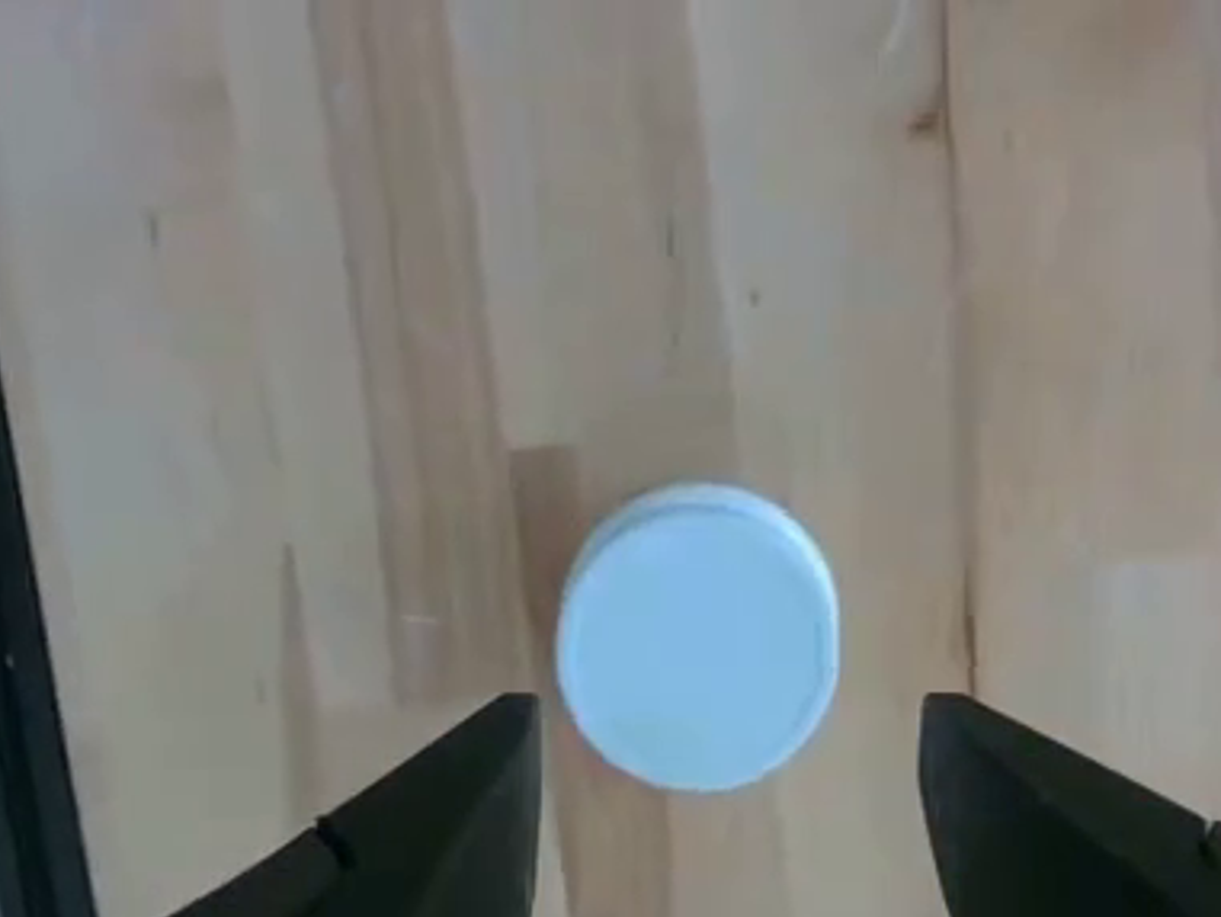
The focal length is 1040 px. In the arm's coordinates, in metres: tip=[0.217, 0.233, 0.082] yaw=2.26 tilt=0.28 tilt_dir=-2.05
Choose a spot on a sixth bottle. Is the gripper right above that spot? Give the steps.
Sixth bottle: at (693, 636)
Going straight down, the gripper lands at: (759, 710)
Error right in the picture: about -0.009 m
Error up in the picture: about 0.010 m
Picture right, in the arm's axes = (cos(yaw), sin(yaw)) = (cos(2.26), sin(2.26)) = (-0.636, 0.772)
Picture up, in the arm's axes = (-sin(yaw), cos(yaw)) = (-0.772, -0.636)
Move = error right * picture right + error up * picture up = -0.009 * (-0.636, 0.772) + 0.010 * (-0.772, -0.636) = (-0.002, -0.013) m
New position = tip + move = (0.217, 0.233) + (-0.002, -0.013) = (0.215, 0.220) m
Length of the move = sqrt((-0.002)^2 + (-0.013)^2) = 0.013 m
Lined up (within 0.02 m)? 0.013 < 0.02, so yes
